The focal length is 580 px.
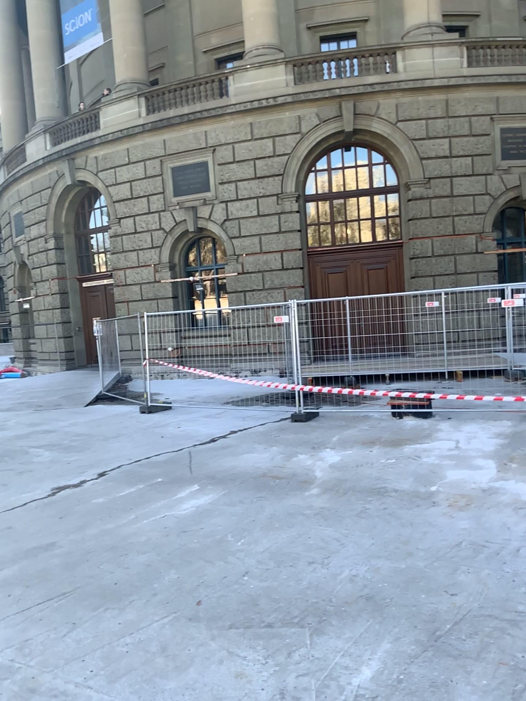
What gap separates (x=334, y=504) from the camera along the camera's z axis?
4953 millimetres

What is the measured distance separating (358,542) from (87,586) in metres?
1.83

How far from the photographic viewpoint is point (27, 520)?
4930mm

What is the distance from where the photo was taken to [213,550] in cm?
407

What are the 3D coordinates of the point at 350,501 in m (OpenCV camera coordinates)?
(0.76, 1.36, 5.00)

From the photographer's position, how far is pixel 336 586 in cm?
343

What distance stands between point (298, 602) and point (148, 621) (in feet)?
2.72

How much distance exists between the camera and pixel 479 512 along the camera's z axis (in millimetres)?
4559

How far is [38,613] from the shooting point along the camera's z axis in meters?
3.27

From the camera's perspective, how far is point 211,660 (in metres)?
2.73

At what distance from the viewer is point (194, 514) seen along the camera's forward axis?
4855 millimetres

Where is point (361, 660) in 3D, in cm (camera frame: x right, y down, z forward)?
(46, 147, 268)

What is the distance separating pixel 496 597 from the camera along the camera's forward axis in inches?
126

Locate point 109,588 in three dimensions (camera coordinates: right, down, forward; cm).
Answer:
(-93, 150, 353)
